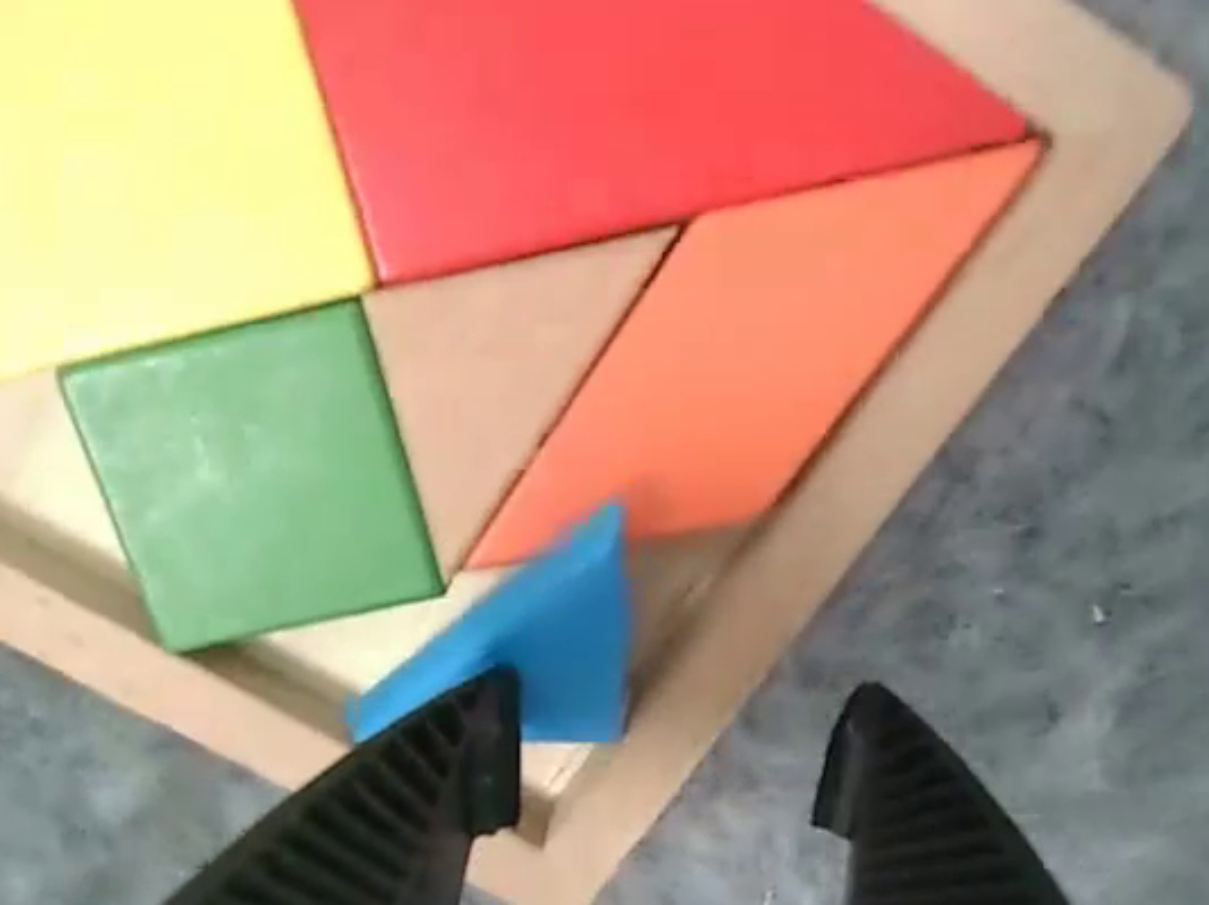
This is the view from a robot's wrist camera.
Looking from the camera, on which side of the blue triangle @ (554, 622) would you fail to find the green square @ (246, 452), right or left?
right
The arm sets a ruler down so it separates the green square @ (246, 452) from the blue triangle @ (554, 622). Which side of the ruler is the green square @ (246, 452) on in the image, left or right?
left
